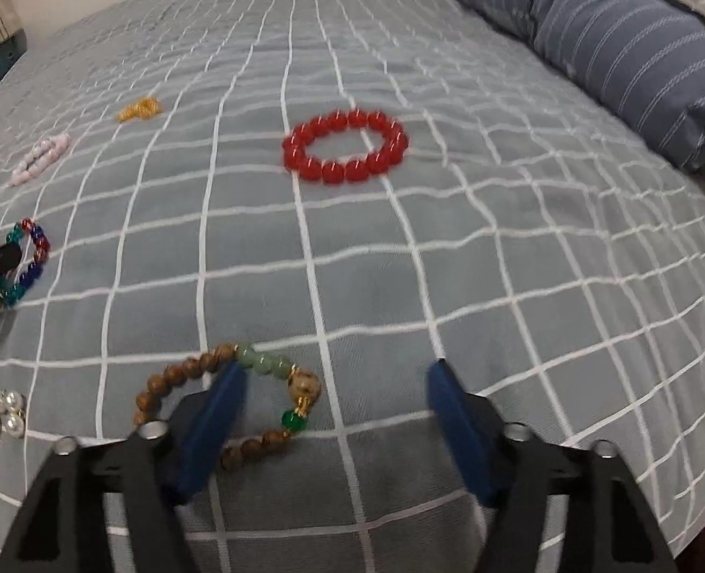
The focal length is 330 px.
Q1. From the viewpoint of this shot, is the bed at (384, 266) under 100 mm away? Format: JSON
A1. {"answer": false}

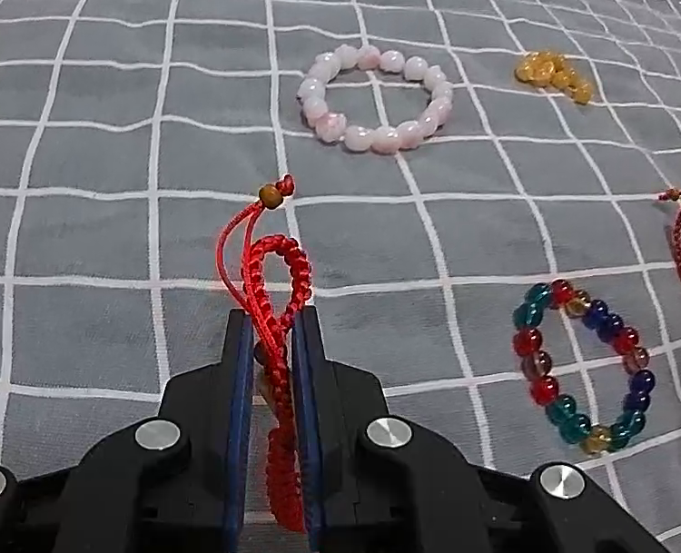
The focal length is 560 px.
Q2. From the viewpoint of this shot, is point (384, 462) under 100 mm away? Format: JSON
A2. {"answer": true}

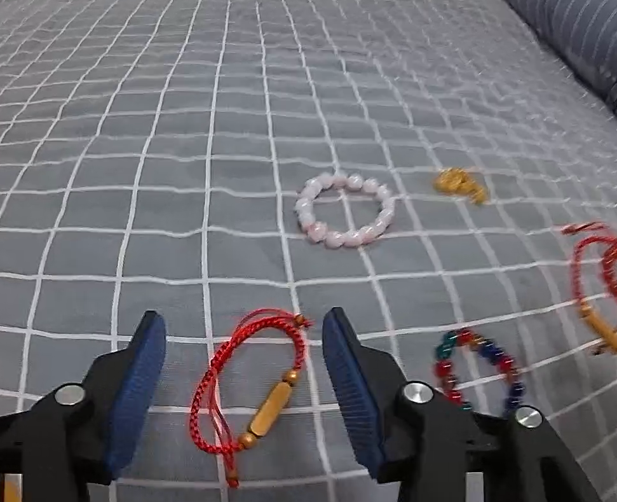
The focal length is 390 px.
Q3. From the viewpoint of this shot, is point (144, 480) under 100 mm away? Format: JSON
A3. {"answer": false}

